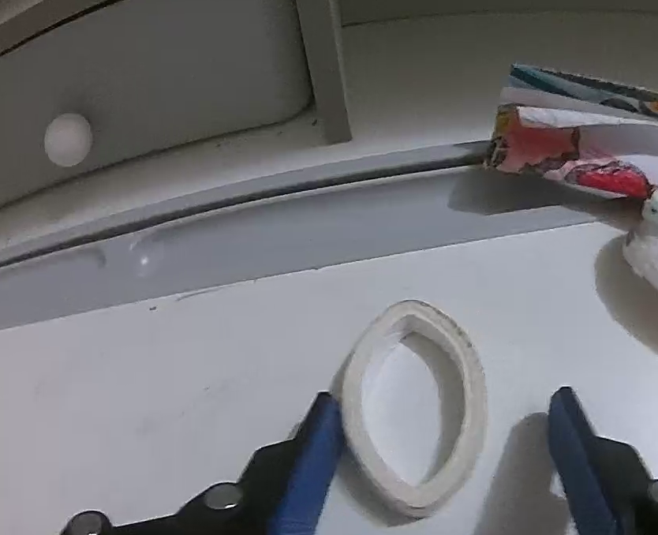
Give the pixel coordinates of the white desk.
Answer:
(44, 403)

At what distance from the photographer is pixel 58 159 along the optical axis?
20.0cm

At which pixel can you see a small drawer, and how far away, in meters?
[123, 95], 0.200 meters

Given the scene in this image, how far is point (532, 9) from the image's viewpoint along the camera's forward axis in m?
0.286

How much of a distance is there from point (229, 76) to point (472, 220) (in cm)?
12.1

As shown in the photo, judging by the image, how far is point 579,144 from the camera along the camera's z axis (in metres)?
0.154

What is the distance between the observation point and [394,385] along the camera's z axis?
13.2 centimetres

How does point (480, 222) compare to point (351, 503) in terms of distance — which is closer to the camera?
point (351, 503)

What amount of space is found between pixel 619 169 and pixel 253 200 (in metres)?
0.141

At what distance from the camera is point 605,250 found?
14.6 cm

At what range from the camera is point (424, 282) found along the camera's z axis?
0.154 metres

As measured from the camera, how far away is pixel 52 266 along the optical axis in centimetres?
20.1

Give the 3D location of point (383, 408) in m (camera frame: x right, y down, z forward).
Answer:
(0.014, 0.038, 0.129)

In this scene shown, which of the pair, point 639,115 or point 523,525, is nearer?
point 523,525

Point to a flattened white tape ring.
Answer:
(415, 409)

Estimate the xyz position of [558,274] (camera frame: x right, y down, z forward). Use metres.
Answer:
(0.073, 0.002, 0.144)

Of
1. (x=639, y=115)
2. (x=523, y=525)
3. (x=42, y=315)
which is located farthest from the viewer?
(x=42, y=315)

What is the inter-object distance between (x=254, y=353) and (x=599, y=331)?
0.106m

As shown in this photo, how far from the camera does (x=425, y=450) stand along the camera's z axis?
11.8 centimetres

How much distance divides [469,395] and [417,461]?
23 millimetres
